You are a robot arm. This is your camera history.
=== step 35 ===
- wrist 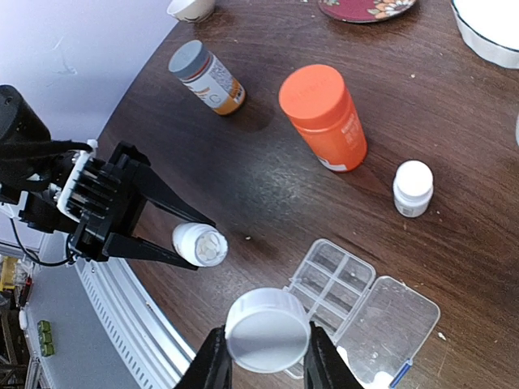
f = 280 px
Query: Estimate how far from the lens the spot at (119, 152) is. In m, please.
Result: 0.202m
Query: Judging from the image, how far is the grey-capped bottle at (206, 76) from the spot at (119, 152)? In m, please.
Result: 0.158m
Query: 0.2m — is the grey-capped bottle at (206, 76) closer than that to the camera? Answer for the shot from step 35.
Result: No
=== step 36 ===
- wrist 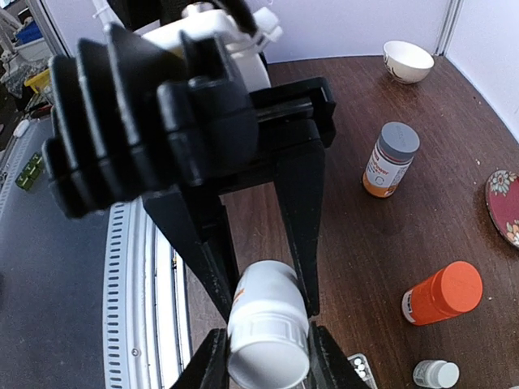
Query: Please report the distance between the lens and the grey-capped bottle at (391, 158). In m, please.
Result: 0.308m
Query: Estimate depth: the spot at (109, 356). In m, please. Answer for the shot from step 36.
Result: 0.281m
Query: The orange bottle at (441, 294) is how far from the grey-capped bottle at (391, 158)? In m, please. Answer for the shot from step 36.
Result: 0.170m
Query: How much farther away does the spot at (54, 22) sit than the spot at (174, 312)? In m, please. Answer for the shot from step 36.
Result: 0.100m
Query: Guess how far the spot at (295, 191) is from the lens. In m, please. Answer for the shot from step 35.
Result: 0.294m
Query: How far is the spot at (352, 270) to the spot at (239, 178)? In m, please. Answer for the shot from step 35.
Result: 0.174m
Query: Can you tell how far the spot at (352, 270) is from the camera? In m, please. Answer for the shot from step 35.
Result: 0.236m
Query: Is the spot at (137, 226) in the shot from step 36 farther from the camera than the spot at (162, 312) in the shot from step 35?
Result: Yes
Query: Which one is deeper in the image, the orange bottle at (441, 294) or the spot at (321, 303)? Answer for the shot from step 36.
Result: The spot at (321, 303)
